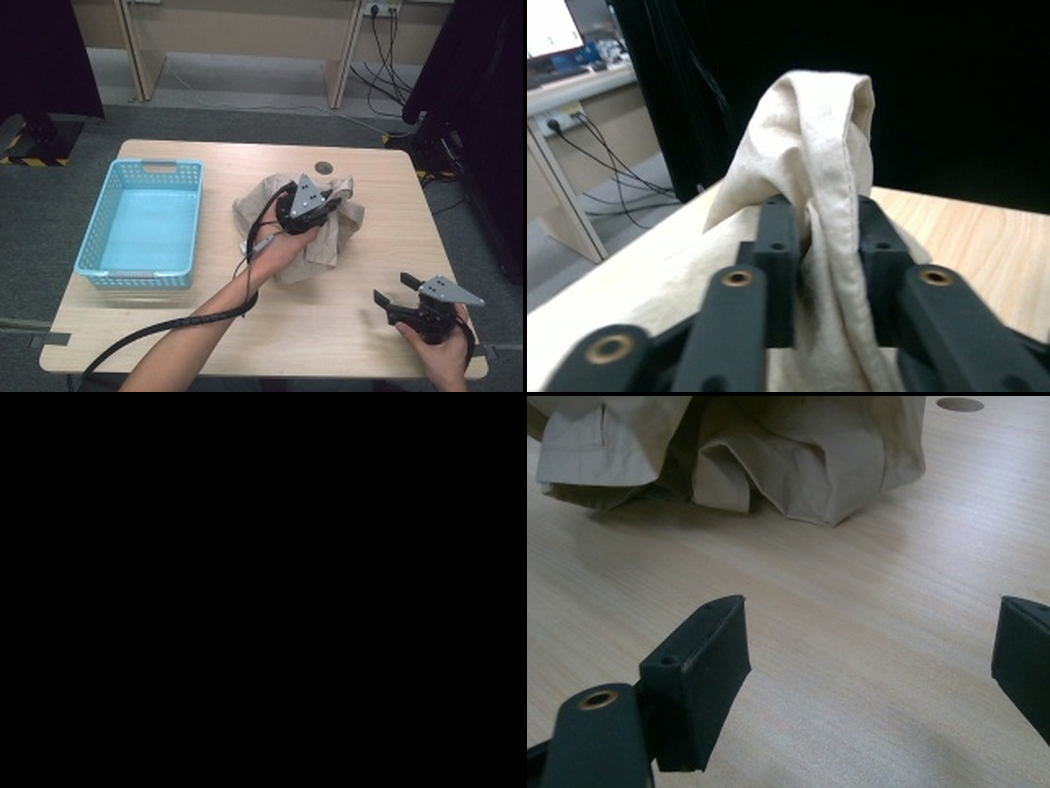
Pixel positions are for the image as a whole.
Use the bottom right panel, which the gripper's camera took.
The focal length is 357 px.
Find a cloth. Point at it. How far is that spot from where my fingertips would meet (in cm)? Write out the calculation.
Where the fingertips would meet: at (865, 613), depth ~ 11.2 cm
Cloth: at (802, 452), depth ~ 21.1 cm
Ahead = object depth - fingertip depth = 21.1 - 11.2 = 9.9 cm
Right of the fingertips ~ -2.9 cm
Down from the fingertips ~ -9.0 cm
Total distance = sqrt(ahead**2 + right**2 + down**2) = sqrt(9.9**2 + (-2.9)**2 + (-9.0)**2) = 13.7 cm
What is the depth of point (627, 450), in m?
0.182
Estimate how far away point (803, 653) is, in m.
0.147
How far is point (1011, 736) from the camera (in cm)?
12.2
